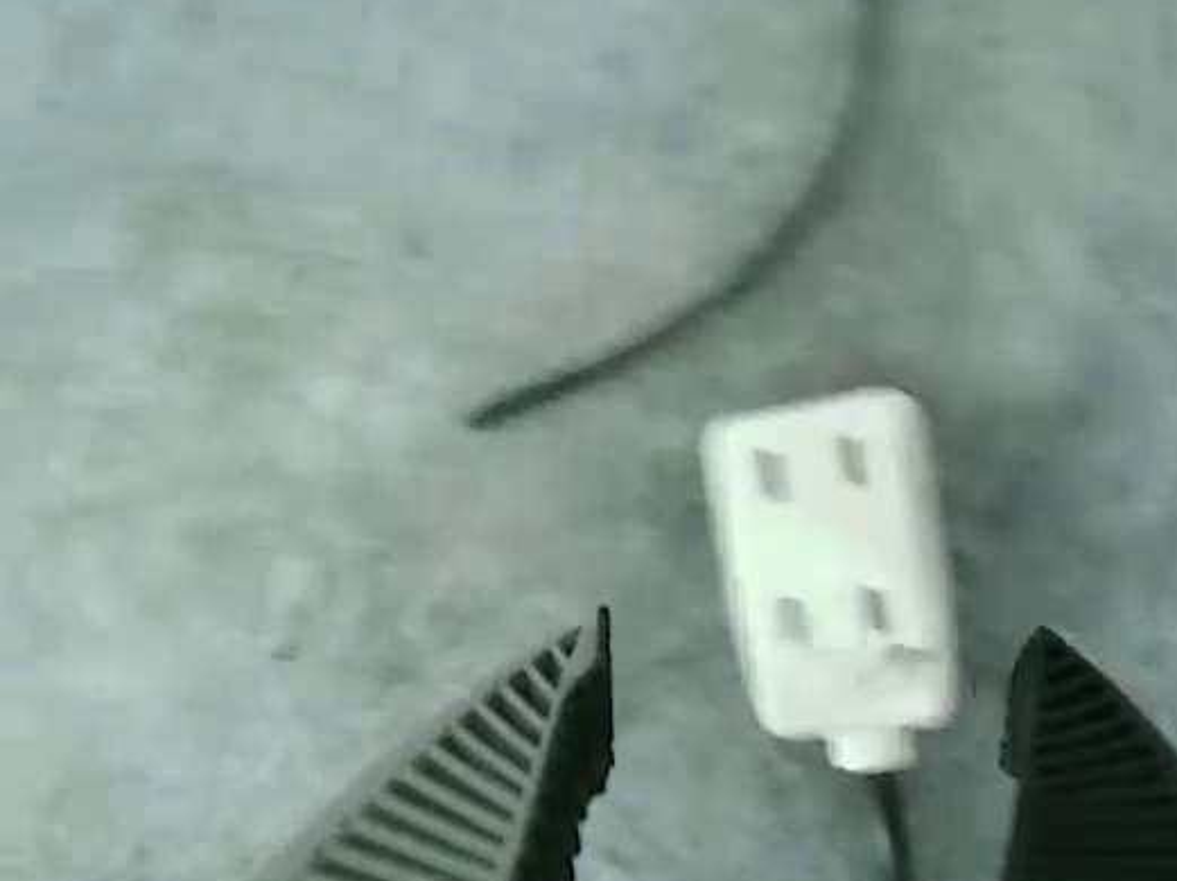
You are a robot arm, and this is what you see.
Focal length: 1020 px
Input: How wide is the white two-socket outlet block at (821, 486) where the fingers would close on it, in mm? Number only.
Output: 32
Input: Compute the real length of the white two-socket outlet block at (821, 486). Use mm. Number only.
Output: 54
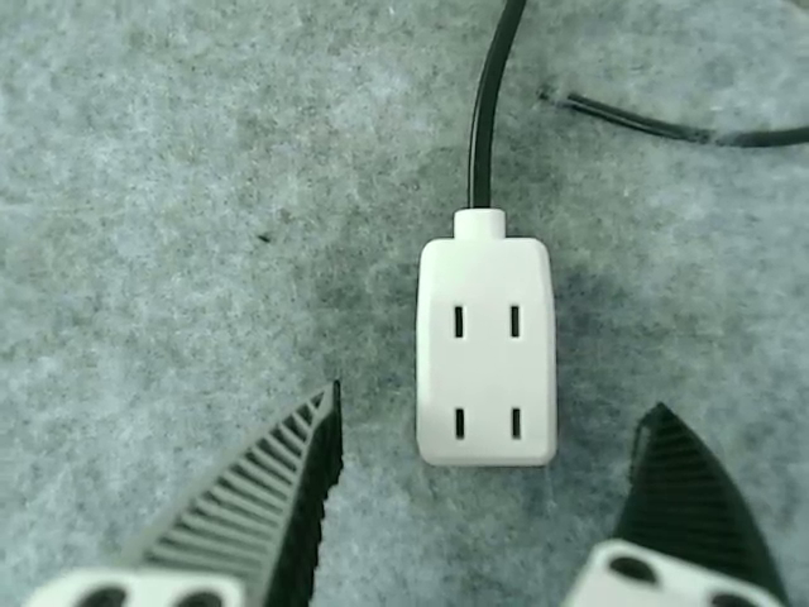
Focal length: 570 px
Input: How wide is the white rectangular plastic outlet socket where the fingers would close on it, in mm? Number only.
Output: 27
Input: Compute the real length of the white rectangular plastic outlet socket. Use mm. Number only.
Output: 52
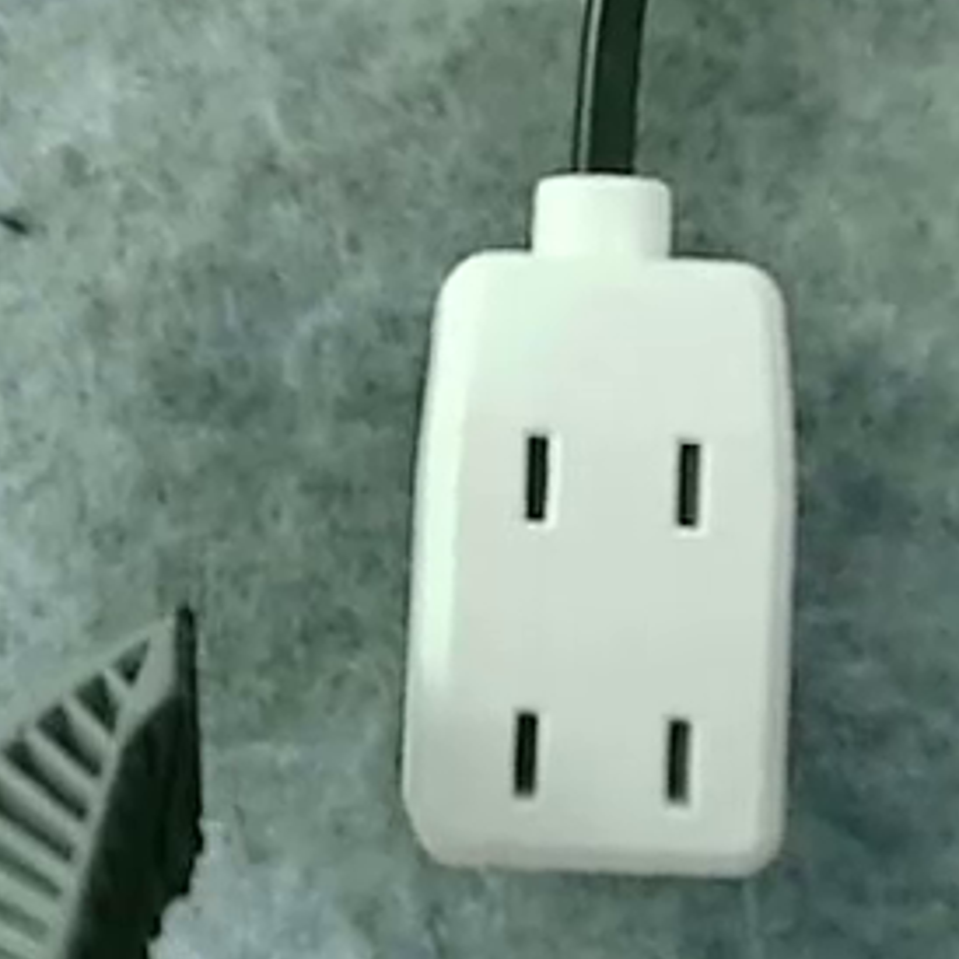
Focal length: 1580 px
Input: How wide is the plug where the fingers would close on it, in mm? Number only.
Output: 28
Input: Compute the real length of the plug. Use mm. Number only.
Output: 53
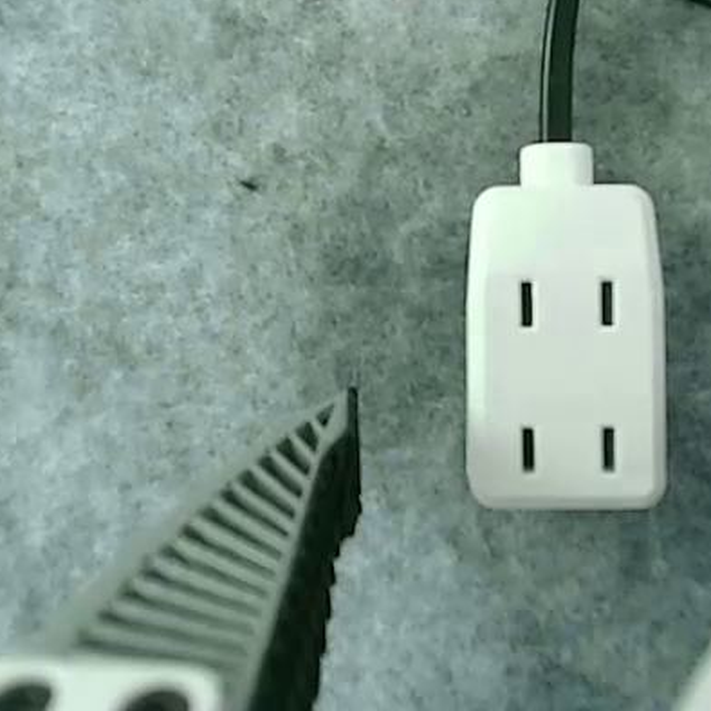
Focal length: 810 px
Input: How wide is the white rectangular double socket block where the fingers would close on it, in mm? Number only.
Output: 27
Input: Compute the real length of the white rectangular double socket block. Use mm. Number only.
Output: 52
